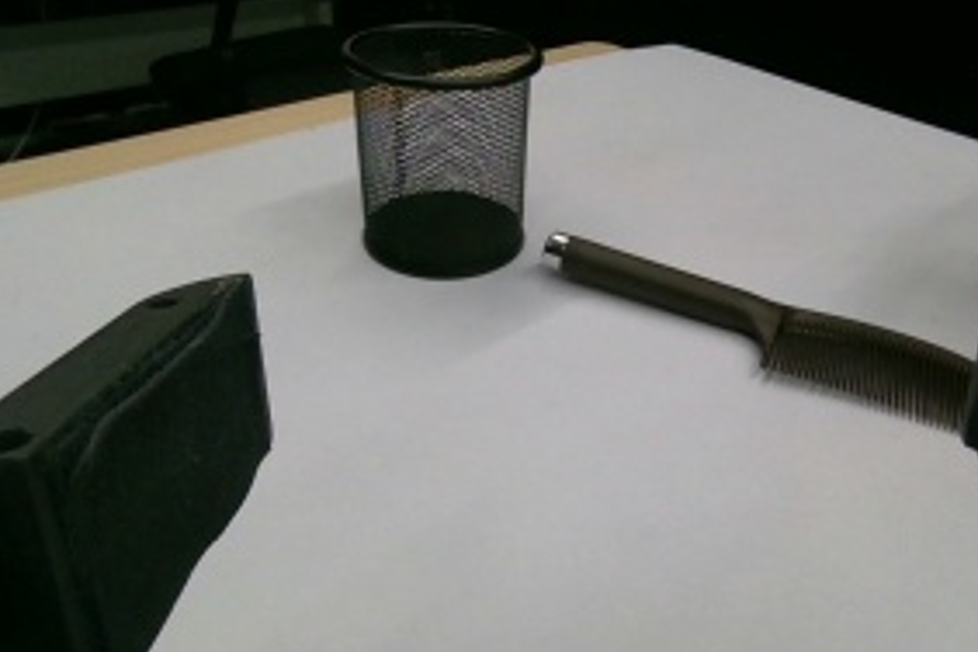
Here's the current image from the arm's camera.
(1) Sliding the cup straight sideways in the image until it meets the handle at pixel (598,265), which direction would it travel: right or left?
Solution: right
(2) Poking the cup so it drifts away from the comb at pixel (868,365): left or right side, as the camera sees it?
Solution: right
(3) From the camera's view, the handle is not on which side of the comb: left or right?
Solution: right
